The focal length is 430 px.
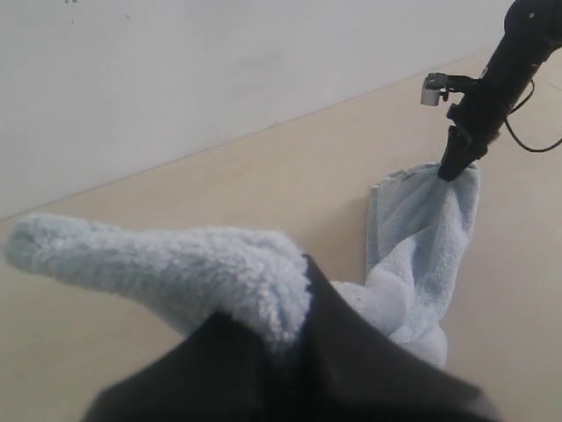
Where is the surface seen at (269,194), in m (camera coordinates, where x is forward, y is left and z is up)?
(0.742, 0.017, -0.006)

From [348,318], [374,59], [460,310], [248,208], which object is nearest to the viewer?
[348,318]

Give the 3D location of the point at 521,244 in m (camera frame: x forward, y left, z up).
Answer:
(0.633, -0.351, -0.077)

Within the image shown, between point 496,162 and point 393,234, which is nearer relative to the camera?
point 393,234

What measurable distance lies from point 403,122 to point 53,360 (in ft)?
2.33

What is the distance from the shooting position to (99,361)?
1.800 feet

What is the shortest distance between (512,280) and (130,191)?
2.034 ft

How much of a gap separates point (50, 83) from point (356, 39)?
543 mm

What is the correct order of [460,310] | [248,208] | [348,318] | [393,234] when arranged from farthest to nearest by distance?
[248,208] > [393,234] > [460,310] > [348,318]

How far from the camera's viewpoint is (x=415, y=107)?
2.949 ft

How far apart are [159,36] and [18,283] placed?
0.42m

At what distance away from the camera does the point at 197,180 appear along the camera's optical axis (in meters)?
0.78

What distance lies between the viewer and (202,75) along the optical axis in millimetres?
738

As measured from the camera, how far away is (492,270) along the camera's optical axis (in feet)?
1.98

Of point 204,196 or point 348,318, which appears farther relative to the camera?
point 204,196

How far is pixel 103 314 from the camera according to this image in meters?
0.60

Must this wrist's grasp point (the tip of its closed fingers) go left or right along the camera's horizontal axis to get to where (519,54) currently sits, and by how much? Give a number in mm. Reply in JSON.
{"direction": "right", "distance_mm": 257}

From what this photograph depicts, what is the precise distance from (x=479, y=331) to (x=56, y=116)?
66.8 cm

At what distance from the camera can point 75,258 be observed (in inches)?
4.15

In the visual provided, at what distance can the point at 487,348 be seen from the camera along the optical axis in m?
0.53

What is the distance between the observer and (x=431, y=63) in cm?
98.5

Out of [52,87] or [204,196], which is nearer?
[52,87]

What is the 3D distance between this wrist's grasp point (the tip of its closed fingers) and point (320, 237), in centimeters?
55.2

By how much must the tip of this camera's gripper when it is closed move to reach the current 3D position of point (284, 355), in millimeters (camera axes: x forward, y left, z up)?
(-29, 1, -2)

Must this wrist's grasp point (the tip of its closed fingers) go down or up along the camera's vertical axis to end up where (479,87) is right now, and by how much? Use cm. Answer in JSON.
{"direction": "up", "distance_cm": 15.5}

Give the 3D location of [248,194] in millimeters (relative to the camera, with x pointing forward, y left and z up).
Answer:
(745, 52, -6)

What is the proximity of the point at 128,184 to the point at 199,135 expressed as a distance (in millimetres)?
156
